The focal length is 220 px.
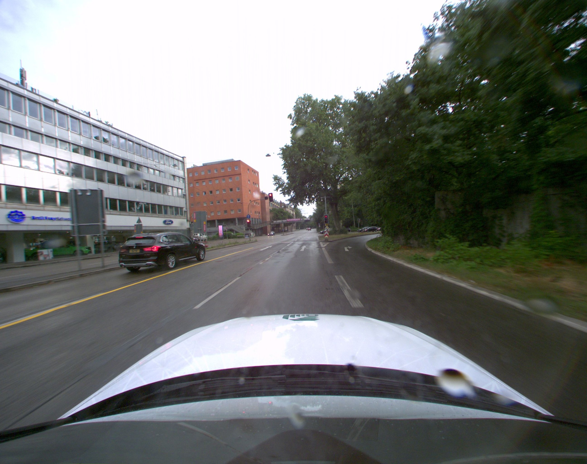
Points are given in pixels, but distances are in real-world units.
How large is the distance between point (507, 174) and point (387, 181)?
4.61 meters

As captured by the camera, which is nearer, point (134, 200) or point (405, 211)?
point (405, 211)

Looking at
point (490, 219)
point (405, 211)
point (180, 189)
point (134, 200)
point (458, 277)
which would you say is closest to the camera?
point (458, 277)

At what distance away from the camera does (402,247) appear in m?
14.6

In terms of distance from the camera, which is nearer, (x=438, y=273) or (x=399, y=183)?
(x=438, y=273)

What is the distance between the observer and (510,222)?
9.49m

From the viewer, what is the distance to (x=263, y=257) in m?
12.4

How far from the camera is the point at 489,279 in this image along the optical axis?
208 inches

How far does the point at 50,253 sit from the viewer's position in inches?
895

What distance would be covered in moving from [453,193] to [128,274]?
50.6 ft

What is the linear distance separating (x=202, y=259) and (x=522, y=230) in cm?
1518

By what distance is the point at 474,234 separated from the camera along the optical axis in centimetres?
1030

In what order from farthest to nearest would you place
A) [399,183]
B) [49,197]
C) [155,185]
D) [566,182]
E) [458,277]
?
[155,185] > [49,197] > [399,183] > [566,182] > [458,277]

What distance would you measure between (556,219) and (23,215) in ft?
120

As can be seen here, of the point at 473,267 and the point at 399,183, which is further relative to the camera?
the point at 399,183

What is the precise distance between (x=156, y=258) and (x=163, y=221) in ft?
106

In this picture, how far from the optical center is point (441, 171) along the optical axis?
1396 cm

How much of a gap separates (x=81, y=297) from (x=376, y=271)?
28.1 ft

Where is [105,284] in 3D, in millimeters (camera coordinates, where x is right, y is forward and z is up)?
(-6299, 7216, -1747)

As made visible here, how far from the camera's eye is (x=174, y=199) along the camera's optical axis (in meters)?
39.4

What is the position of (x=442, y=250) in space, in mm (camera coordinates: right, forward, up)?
(5677, 8614, -746)

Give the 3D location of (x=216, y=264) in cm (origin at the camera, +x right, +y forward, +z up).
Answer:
(-383, 1038, -157)

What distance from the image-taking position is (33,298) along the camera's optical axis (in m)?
5.68
